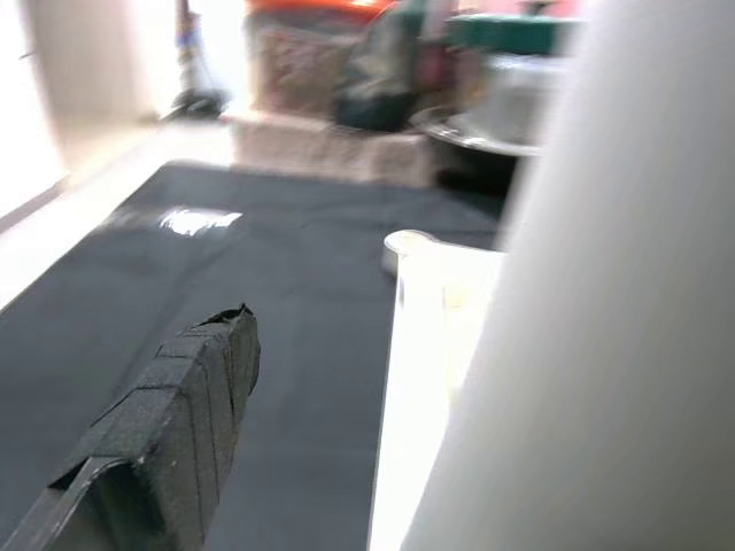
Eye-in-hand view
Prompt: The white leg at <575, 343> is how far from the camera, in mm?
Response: Looks like 95 mm.

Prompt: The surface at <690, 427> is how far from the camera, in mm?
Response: Looks like 86 mm.

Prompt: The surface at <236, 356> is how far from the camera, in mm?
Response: Looks like 95 mm.

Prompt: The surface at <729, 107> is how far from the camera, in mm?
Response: Looks like 76 mm.

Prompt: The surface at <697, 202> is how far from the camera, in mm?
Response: Looks like 79 mm.

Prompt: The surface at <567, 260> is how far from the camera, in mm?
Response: Looks like 96 mm.

